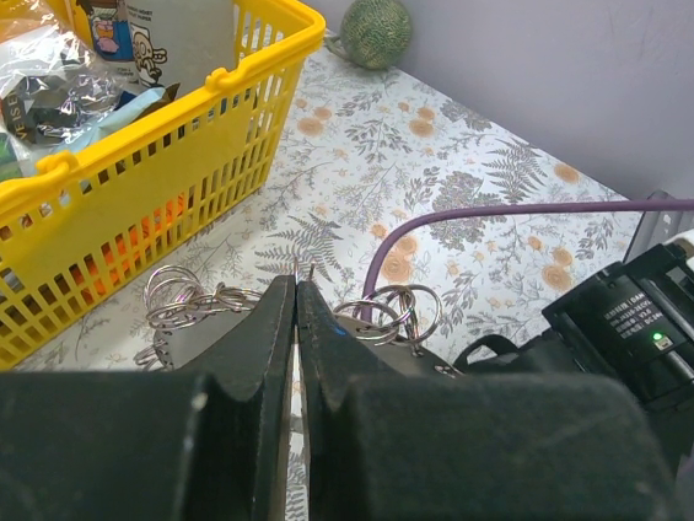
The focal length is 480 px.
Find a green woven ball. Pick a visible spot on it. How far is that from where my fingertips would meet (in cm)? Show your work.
Where the fingertips would meet: at (295, 288), depth ≈ 14.9 cm
Green woven ball: at (376, 32), depth ≈ 76.3 cm
Forward = object depth − fingertip depth = 76.3 − 14.9 = 61.4 cm
Right of the fingertips ≈ 12.3 cm
Down from the fingertips ≈ -33.3 cm
Distance = √(forward² + right² + down²) = √(61.4² + 12.3² + (-33.3)²) = 70.9 cm
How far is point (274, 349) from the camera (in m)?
0.089
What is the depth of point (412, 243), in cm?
62.8
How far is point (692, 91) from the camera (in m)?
0.646
